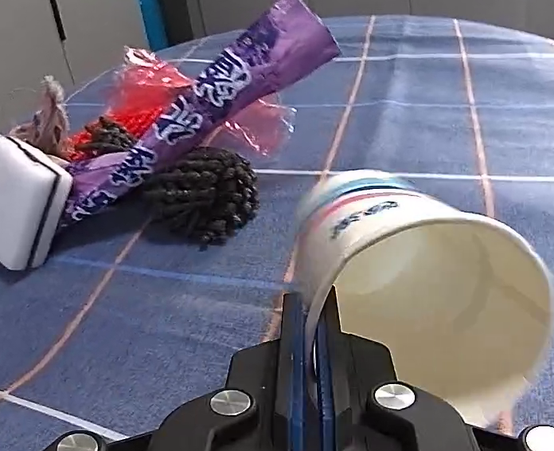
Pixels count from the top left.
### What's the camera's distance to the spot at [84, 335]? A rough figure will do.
200 mm

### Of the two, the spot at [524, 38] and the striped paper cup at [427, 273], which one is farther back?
The spot at [524, 38]

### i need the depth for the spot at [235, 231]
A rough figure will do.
247 mm

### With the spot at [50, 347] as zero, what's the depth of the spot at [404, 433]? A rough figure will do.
-120 mm

